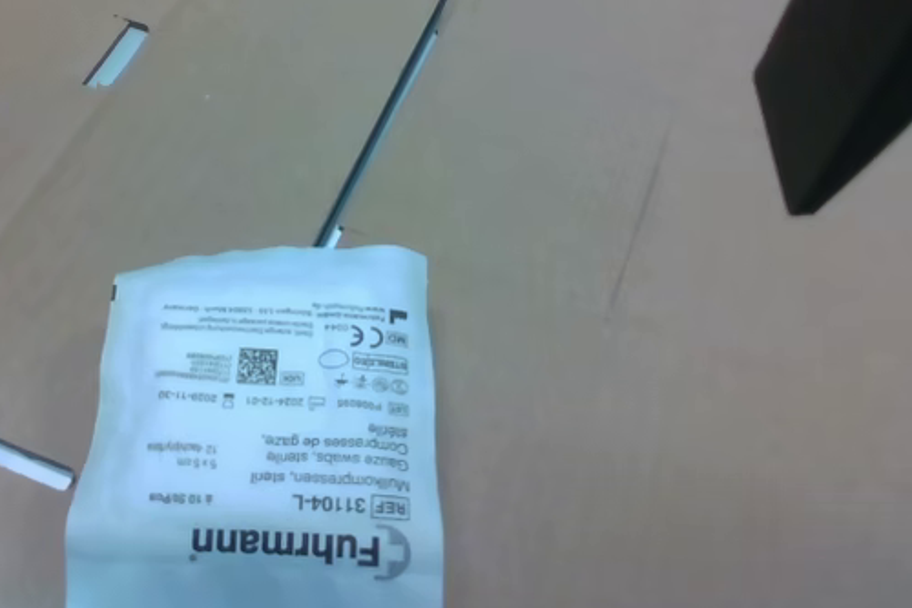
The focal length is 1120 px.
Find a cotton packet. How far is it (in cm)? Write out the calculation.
Position in the image: (256, 486)
Edges: (92, 442), (435, 442)
Size in pixels = 435 - 92 = 343 px
Real size ~ 6.9 cm
Distance = focal length * real size / size in pixels = 1120 * 6.9 / 343 = 22.5 cm
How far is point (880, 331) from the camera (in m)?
0.279
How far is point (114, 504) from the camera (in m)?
0.219
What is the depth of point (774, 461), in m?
0.256
